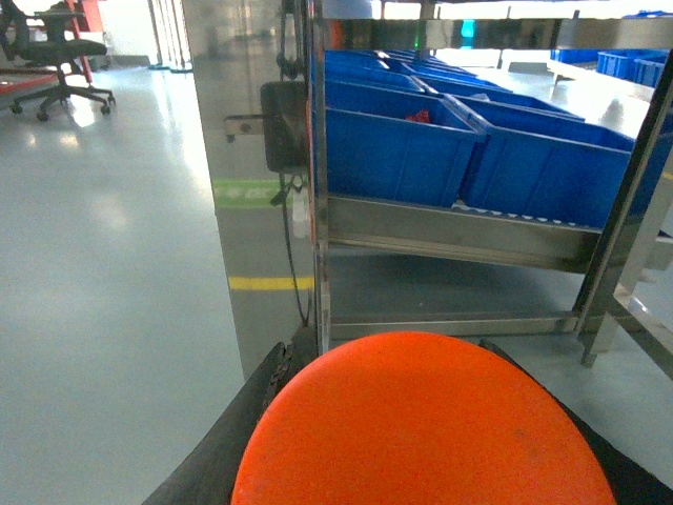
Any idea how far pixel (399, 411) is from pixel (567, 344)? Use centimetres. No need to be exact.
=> 107 cm
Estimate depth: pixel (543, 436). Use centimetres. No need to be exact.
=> 6 cm
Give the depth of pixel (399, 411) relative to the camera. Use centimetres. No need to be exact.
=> 6 cm
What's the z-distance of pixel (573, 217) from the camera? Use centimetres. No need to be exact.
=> 94 cm
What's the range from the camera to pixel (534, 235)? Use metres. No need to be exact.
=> 0.88 m
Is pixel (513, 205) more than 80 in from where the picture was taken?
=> No
